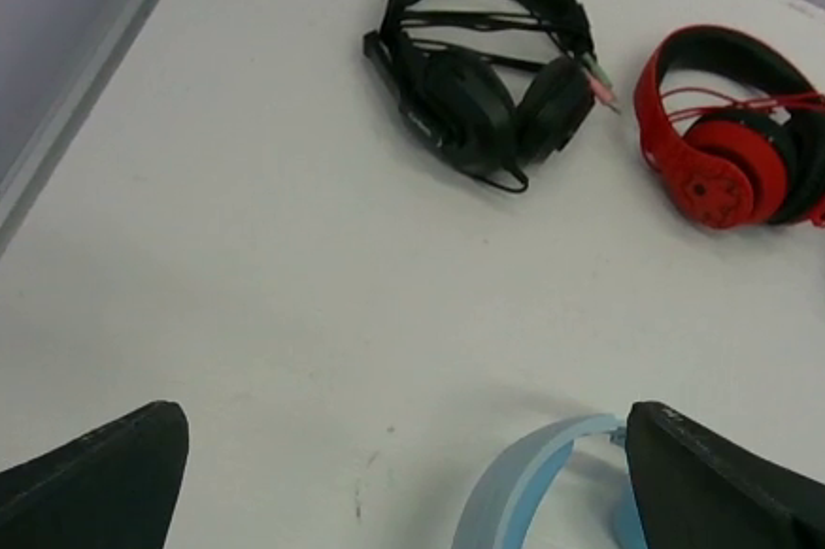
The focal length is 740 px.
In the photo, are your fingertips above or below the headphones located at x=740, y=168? below
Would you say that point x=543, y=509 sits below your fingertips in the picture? yes
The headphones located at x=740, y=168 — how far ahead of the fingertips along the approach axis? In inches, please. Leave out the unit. 13.2
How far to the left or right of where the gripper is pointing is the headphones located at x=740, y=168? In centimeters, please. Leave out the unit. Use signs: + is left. -22.2
